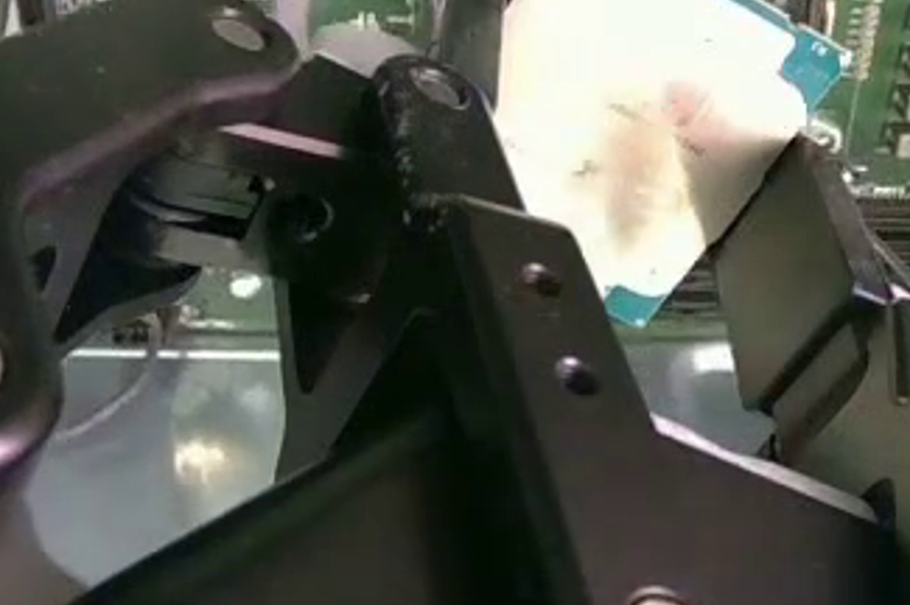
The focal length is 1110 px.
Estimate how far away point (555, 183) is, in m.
0.147
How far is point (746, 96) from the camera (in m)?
0.142
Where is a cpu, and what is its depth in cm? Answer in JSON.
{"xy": [642, 127], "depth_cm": 14.1}
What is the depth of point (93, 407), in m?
0.275
